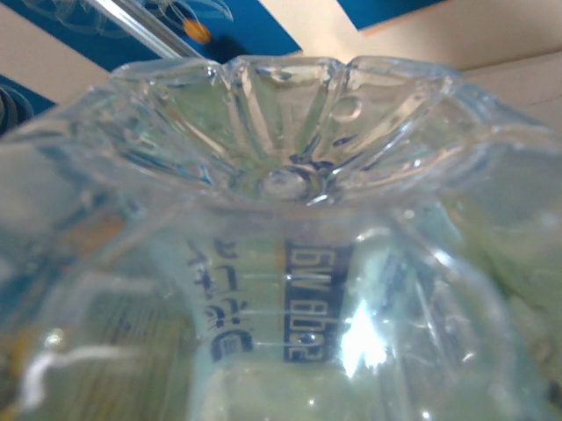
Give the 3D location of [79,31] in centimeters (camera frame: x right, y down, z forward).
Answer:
(-38.2, -34.3, 65.3)

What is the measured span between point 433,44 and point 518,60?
130 mm

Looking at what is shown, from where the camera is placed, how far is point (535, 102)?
47.9 cm

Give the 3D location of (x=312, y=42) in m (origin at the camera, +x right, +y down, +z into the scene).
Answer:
(0.062, -0.316, 0.645)

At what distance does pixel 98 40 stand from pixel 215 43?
229 mm

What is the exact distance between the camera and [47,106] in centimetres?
62.7

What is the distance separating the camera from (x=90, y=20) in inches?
26.20

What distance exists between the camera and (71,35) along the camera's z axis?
644 mm

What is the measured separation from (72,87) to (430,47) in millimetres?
652

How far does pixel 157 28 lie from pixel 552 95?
0.719m

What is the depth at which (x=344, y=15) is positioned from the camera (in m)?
0.561

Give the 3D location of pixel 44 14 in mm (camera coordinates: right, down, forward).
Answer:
(-421, -352, 613)

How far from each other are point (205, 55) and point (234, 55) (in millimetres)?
77

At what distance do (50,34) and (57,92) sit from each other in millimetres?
102

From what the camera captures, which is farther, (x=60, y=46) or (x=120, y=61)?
(x=120, y=61)

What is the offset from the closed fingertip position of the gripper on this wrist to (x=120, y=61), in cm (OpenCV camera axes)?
(-33.1, -34.3, 61.7)

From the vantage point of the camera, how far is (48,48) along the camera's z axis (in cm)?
62.2

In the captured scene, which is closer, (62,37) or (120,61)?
(62,37)

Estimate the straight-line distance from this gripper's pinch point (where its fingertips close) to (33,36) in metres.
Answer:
0.753

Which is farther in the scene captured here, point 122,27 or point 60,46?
point 122,27

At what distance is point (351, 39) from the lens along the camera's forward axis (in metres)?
0.606

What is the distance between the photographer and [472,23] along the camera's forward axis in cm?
50.3

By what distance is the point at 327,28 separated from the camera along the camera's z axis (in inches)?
23.66
